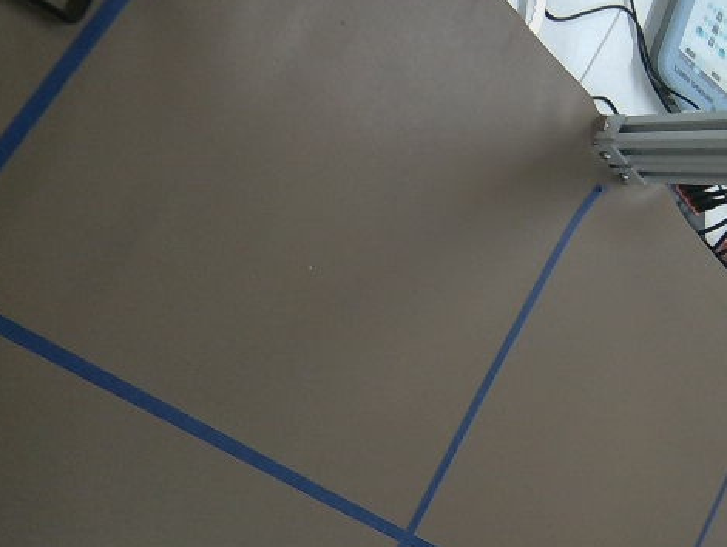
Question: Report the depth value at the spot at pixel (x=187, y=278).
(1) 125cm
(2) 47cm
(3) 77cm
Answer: 2

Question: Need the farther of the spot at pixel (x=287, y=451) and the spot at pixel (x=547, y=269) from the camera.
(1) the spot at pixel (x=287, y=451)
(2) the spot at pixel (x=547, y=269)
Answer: 2

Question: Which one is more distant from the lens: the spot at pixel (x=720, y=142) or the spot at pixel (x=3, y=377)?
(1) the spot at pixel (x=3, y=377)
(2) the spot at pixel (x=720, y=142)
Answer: 2

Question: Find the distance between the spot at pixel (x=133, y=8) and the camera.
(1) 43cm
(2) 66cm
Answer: 1

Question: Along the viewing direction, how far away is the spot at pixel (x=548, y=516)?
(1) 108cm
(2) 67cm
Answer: 2

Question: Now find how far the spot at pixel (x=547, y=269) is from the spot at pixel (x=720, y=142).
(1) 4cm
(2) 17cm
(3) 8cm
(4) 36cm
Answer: 2

